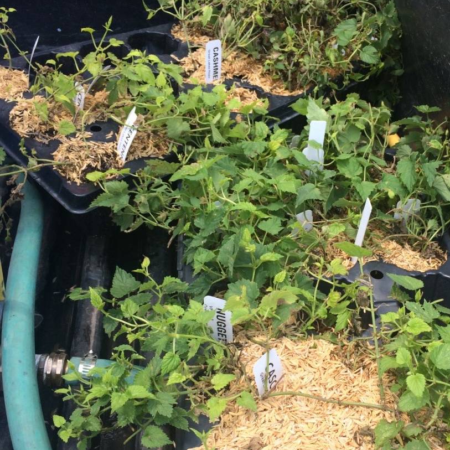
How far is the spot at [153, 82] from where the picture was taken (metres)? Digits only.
1.139
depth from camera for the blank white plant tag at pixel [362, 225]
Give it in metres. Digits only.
0.996
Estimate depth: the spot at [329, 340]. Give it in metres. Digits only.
0.936
